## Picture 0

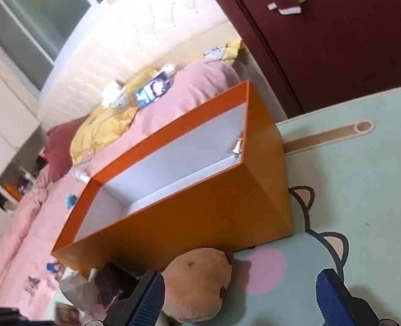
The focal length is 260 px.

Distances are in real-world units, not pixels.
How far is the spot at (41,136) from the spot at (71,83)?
0.87 m

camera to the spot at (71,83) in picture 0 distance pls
1.42 m

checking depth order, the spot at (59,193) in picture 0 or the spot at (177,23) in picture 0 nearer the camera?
the spot at (177,23) in picture 0

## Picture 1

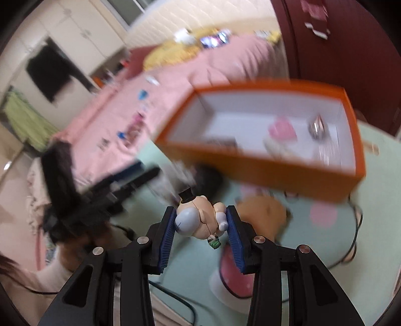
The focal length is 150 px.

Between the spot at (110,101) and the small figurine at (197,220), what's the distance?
1.40 m

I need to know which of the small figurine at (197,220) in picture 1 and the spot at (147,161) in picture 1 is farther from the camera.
the spot at (147,161) in picture 1

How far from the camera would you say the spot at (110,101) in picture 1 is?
1.08 m

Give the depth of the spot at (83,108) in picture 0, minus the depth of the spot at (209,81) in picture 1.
1.10 m

